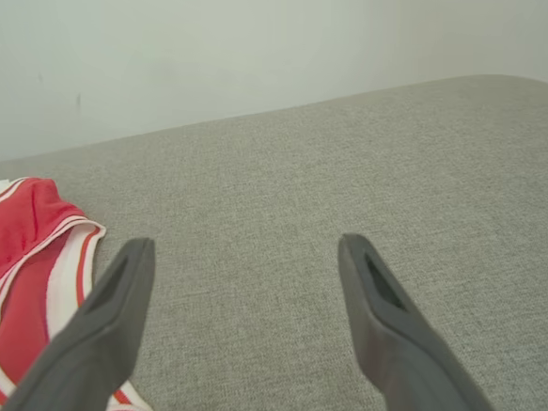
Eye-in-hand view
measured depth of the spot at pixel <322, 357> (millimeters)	182
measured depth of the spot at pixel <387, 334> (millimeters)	82
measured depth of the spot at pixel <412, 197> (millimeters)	271
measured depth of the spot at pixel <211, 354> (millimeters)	189
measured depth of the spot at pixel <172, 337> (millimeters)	198
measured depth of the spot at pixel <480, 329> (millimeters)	187
